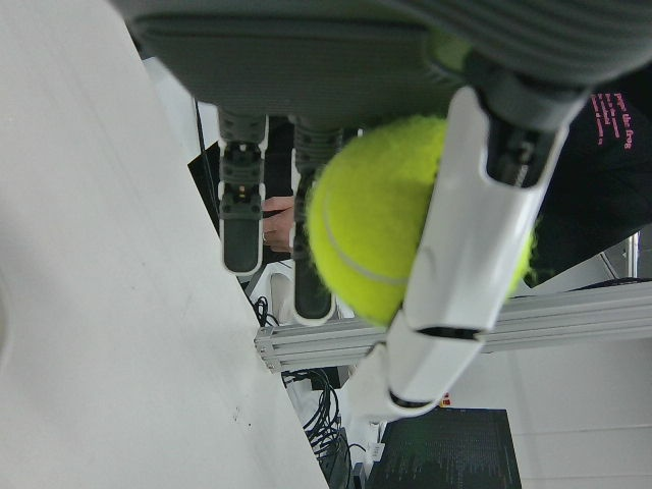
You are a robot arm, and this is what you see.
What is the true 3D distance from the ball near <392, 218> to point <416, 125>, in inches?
0.8 inches.
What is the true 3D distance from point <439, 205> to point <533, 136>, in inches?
0.7 inches.
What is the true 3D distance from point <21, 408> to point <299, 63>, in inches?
14.1 inches.
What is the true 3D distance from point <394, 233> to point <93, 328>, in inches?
15.0 inches.
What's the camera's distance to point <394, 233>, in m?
0.101 metres.
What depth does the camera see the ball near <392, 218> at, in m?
0.101 metres.
